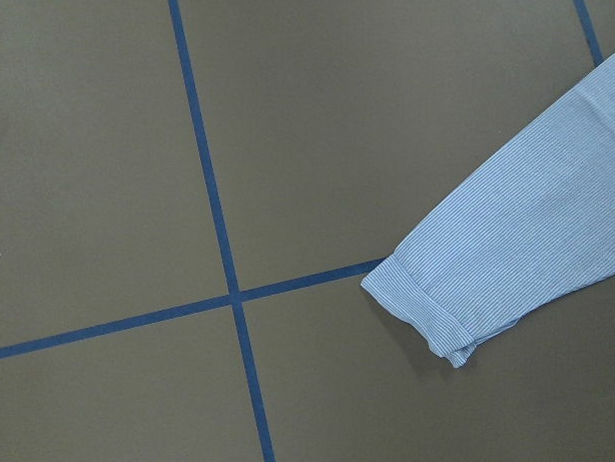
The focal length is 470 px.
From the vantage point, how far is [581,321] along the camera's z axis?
425 mm

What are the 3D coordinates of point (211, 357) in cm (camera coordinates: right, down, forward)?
(-8.9, 11.8, 43.5)

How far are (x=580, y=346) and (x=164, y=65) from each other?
0.480 metres

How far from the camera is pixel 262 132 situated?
1.506 feet

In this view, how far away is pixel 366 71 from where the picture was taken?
46.2 cm

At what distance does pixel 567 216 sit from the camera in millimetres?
434

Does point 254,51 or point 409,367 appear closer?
point 409,367

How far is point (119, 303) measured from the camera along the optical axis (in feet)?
1.457

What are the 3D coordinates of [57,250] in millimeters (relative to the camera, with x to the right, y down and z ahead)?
(-242, 18, 452)

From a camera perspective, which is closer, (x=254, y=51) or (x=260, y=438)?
(x=260, y=438)

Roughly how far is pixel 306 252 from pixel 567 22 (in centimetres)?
34.6

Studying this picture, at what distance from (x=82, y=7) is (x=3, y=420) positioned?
0.416 m

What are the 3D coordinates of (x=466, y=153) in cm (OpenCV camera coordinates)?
(15.3, -7.5, 45.0)

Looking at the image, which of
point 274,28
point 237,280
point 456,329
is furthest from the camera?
point 274,28

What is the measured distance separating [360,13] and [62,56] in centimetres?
30.6

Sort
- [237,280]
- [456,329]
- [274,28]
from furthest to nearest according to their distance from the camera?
[274,28] → [237,280] → [456,329]

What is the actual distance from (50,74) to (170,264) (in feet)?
0.763

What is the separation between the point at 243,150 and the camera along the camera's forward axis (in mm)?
457

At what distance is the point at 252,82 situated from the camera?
466 millimetres

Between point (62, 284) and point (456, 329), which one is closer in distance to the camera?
point (456, 329)

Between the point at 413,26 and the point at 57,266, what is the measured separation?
42.1cm

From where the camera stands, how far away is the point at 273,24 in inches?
18.60

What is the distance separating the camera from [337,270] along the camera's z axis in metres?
0.441
